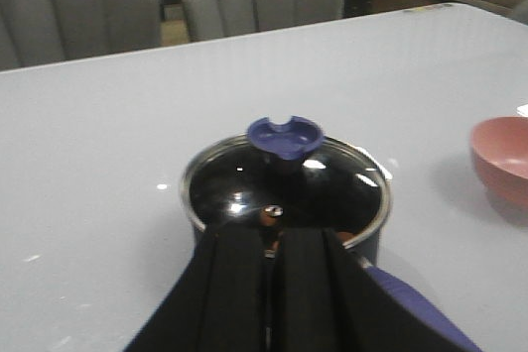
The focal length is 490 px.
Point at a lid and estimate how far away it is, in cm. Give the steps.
Location: (292, 193)
Edges: (184, 175), (389, 201)
Size in the image = sqrt((389 - 184)**2 + (201 - 175)**2) = 207 px
Actual size ~ 16.8 cm
Distance = focal length * actual size / size in the image = 490 * 16.8 / 207 = 39.8 cm
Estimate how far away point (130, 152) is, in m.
0.60
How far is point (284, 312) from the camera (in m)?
0.09
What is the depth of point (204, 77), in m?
0.79
